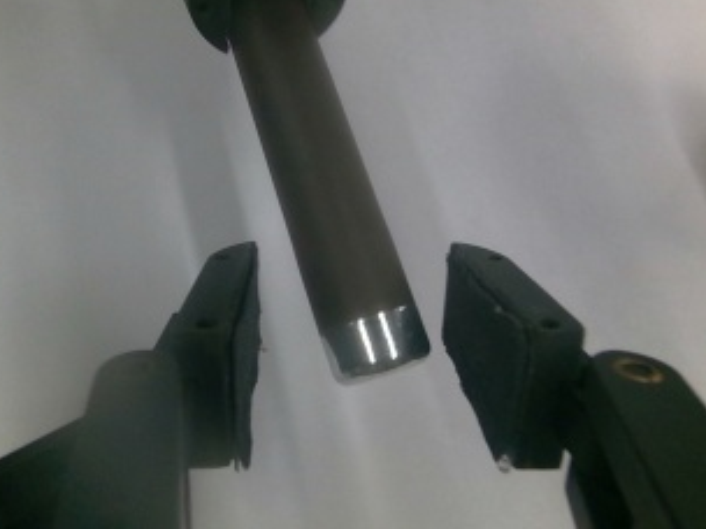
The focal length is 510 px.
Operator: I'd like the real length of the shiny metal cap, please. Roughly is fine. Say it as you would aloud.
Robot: Two centimetres.
